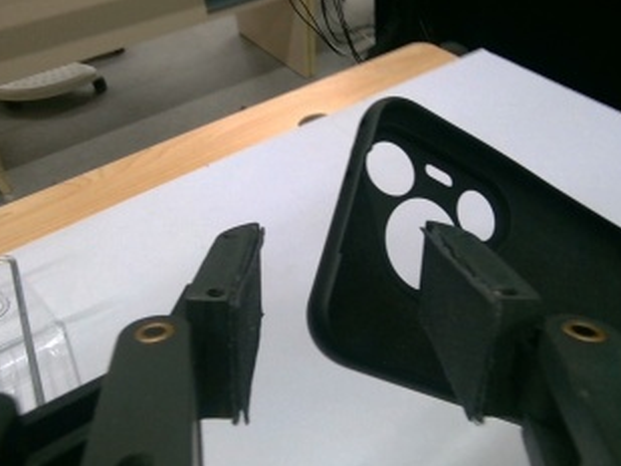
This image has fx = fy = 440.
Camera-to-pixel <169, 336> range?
Approximately 6.5cm
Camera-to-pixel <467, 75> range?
Approximately 52.9cm
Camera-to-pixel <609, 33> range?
Approximately 96.0cm
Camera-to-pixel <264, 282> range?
Approximately 33.7cm
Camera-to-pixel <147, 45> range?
Approximately 201.1cm
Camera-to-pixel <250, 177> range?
Approximately 41.9cm
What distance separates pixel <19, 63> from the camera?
Approximately 116.6cm
